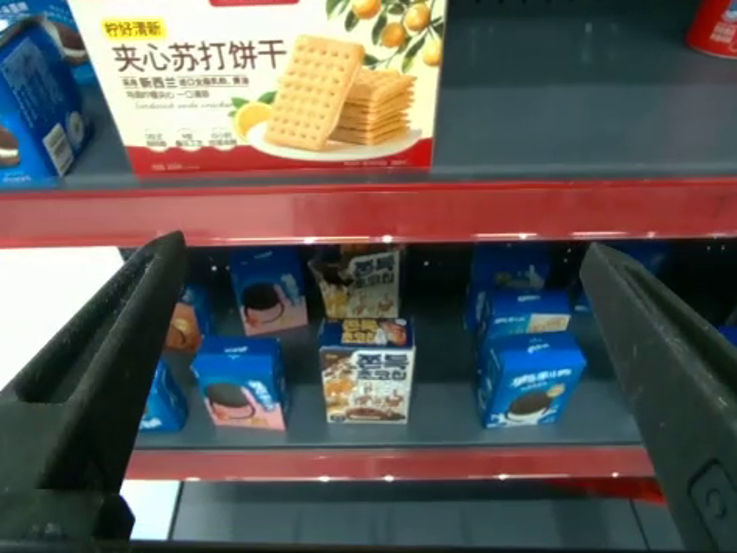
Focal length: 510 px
Depth comparison of the surface at (172,500) and the surface at (211,55): the farther is the surface at (172,500).
Subtracting the depth of the surface at (736,221) from that of the surface at (164,460) gives 0.285 m.
As far as I can tell, the surface at (424,380) is 0.714 m from the camera.
The surface at (270,511) lies at a distance from the surface at (736,221) of about 0.841 m.
Checking the surface at (377,438) against the surface at (270,511), the farther from the camera turns out to be the surface at (270,511).
